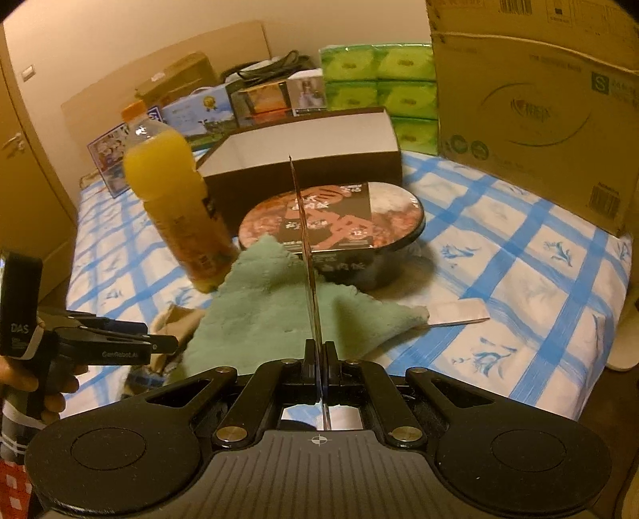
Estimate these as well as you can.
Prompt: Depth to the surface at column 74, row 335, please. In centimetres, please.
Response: 17.1 centimetres

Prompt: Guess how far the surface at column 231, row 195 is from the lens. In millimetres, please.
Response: 418 millimetres

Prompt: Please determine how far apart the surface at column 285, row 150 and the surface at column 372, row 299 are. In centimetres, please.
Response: 44.3 centimetres

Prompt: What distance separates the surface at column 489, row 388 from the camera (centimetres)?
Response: 23.4 centimetres

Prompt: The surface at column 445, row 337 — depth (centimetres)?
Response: 28.5 centimetres

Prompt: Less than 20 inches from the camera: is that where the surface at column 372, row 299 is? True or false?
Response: True

